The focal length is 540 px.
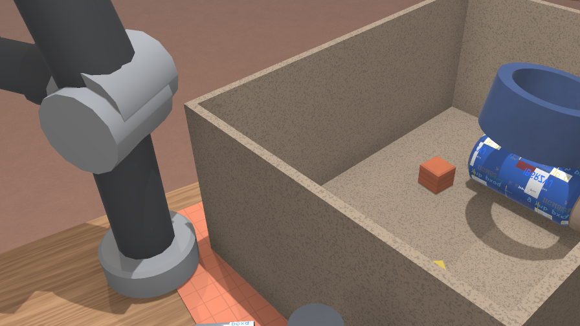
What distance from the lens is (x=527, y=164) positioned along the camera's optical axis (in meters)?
0.536

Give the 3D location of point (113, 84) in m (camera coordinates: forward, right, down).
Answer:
(0.388, -0.127, -0.057)

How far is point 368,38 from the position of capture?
0.551 m

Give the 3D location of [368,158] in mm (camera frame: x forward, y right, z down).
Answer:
(649, 95, -5)

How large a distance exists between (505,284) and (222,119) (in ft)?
0.971

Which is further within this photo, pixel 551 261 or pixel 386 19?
pixel 386 19

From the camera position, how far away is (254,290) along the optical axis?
0.499 metres

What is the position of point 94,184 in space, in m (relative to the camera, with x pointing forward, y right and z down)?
(1.798, -0.655, 0.073)

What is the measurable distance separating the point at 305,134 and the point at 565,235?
0.278 meters

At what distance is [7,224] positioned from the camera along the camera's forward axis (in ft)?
5.448

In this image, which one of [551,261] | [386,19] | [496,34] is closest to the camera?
[551,261]

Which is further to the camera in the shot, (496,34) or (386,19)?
(496,34)

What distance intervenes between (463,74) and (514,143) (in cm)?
27.1

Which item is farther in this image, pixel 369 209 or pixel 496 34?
pixel 496 34

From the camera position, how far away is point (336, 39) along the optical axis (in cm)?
52.9

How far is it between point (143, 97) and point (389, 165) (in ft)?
1.074

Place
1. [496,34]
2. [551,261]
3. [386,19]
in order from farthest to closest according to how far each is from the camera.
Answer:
[496,34] → [386,19] → [551,261]

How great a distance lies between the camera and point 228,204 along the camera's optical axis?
46.2 centimetres

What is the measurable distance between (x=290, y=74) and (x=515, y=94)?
0.195 metres

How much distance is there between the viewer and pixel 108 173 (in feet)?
1.410

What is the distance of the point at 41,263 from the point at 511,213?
48.5cm

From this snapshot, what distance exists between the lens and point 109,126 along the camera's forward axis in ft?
1.245

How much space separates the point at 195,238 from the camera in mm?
518
